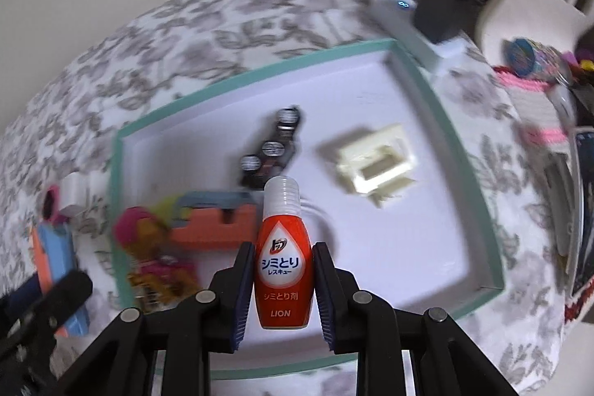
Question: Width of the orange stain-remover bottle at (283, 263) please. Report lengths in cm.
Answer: 2.4 cm.

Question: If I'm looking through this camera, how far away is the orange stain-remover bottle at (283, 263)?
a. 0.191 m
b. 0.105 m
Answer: b. 0.105 m

